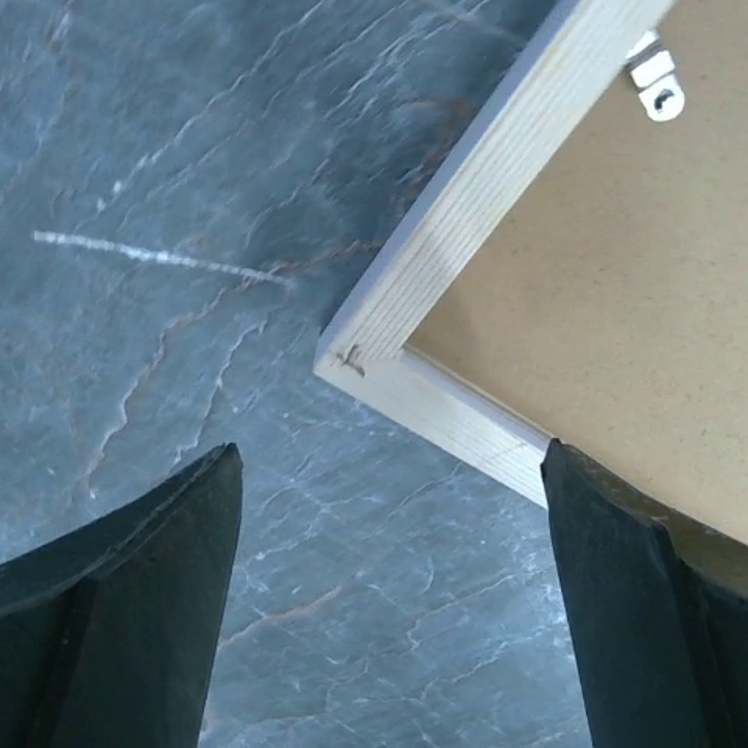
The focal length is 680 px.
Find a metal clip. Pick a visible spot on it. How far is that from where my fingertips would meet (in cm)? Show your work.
Where the fingertips would meet: pixel (394, 460), depth ≈ 14.9 cm
Metal clip: pixel (652, 69), depth ≈ 15.5 cm
Ahead = object depth - fingertip depth = 15.5 - 14.9 = 0.6 cm
Right of the fingertips ≈ 5.9 cm
Down from the fingertips ≈ -8.9 cm
Distance = sqrt(ahead^2 + right^2 + down^2) = sqrt(0.6^2 + 5.9^2 + (-8.9)^2) = 10.7 cm
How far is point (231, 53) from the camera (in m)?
0.16
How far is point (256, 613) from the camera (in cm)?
24.7
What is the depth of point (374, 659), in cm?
26.1
